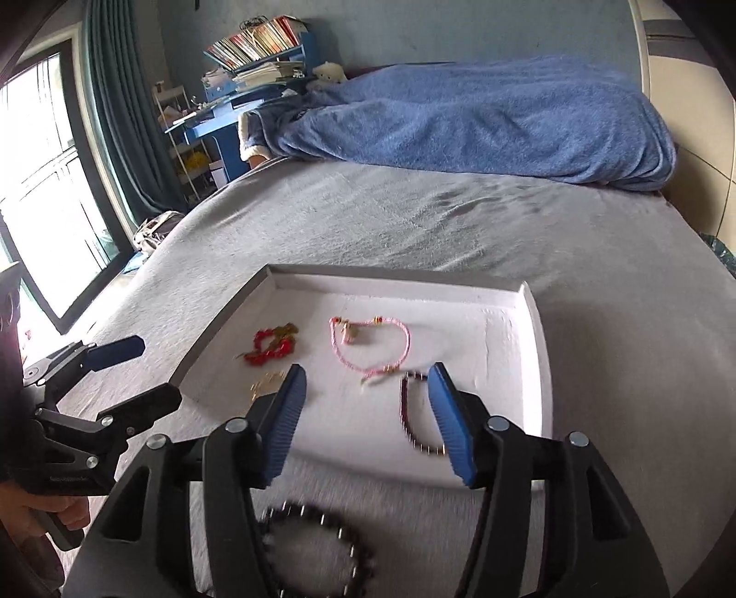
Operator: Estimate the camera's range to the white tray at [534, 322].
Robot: 20.4 cm or so.
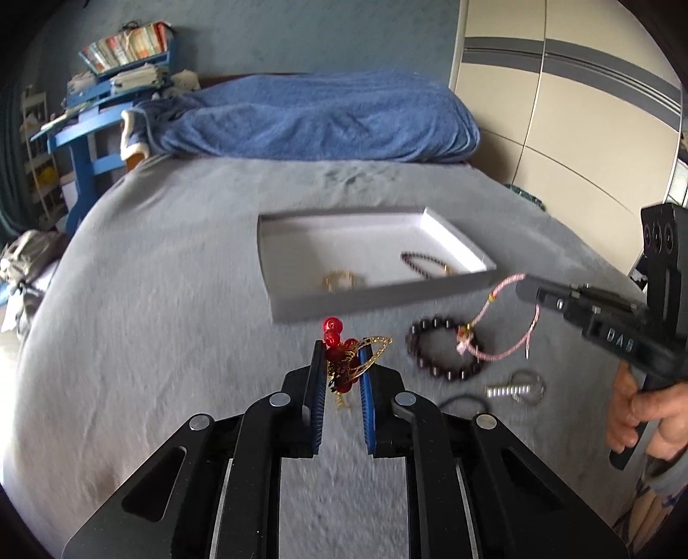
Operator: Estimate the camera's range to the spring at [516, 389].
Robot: 21.1 cm or so.
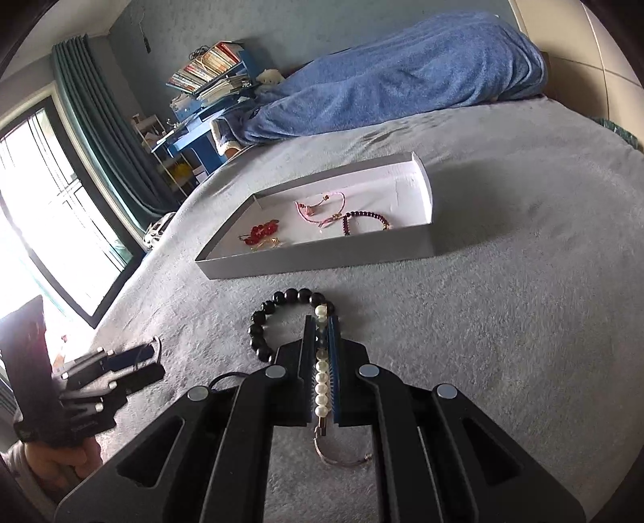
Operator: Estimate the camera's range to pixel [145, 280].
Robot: 44.2 cm or so.
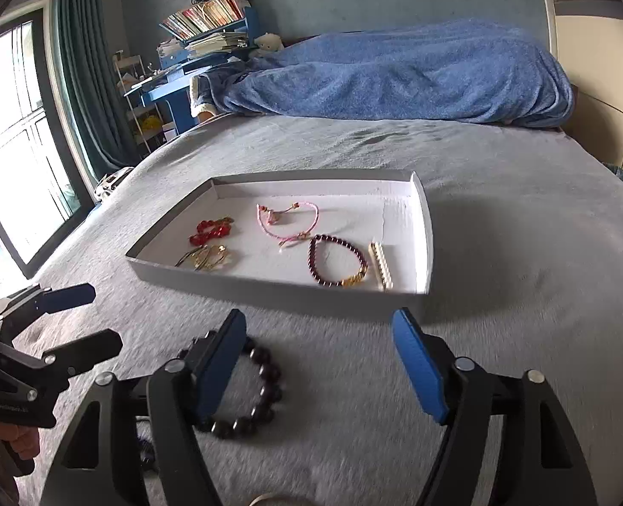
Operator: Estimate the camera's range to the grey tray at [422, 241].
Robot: 20.7 cm or so.
